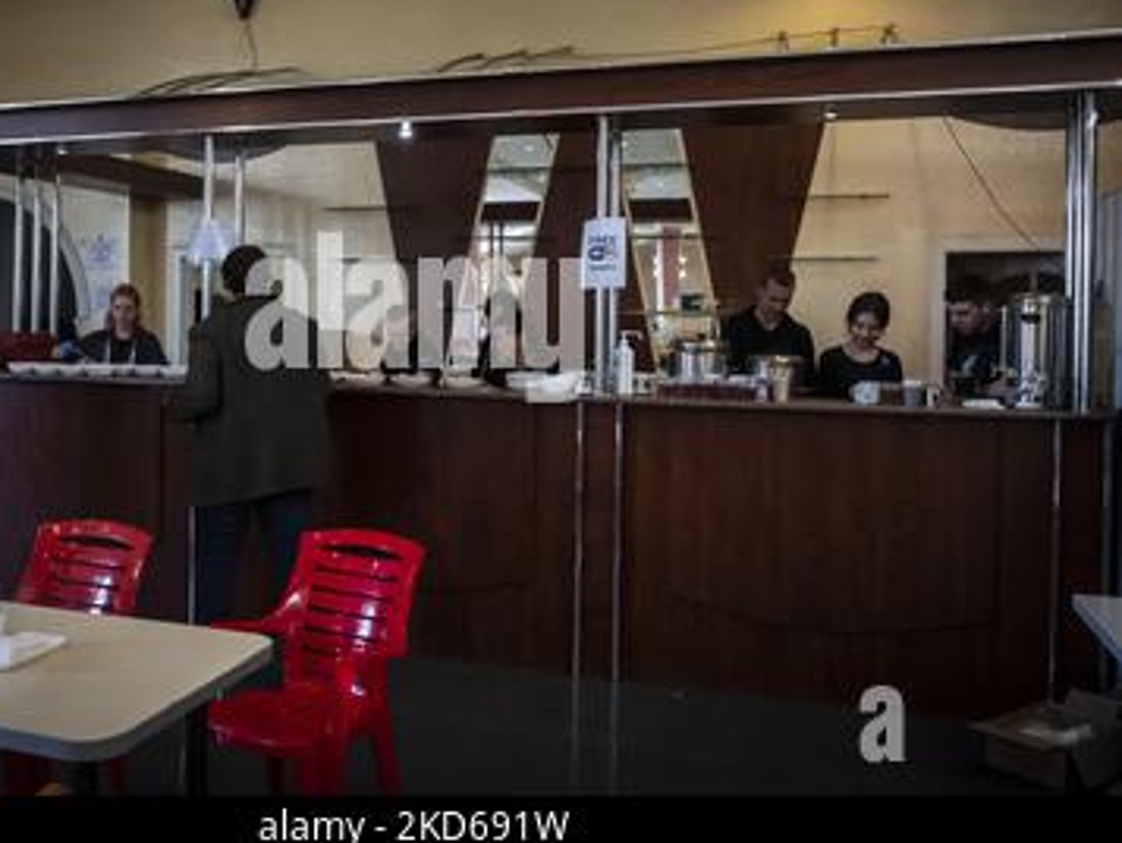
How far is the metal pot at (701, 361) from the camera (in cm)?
440.0
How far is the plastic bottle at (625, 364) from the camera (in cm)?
423.8
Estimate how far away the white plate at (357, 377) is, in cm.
472.7
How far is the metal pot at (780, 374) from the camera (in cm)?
412.7
